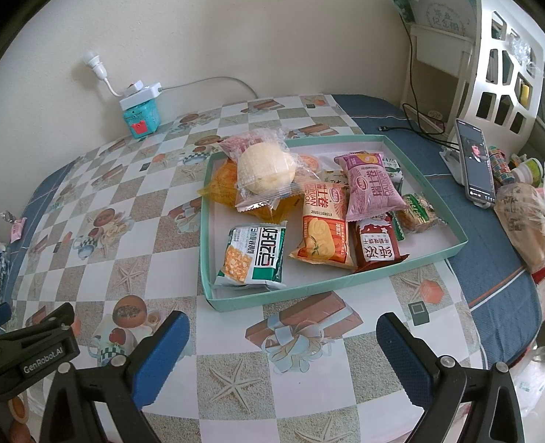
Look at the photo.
What's the distance to pixel (x=147, y=259) from the camera position in cm?
about 24.9 cm
What's the camera's distance to pixel (x=171, y=409) in cm?
about 13.4 cm
From where this photo was taken, how far away is pixel (x=413, y=245) in cm?
about 22.7 cm
closer one? pixel (x=410, y=179) / pixel (x=323, y=319)
pixel (x=323, y=319)
What is the depth value of pixel (x=204, y=378) in cm?
about 15.6 cm
the camera and pixel (x=354, y=226) more than 30 cm apart? Reply YES or NO.
NO
Please compute the straight-line distance between pixel (x=410, y=179) and pixel (x=204, y=378). In cm, please.
about 36.3 cm
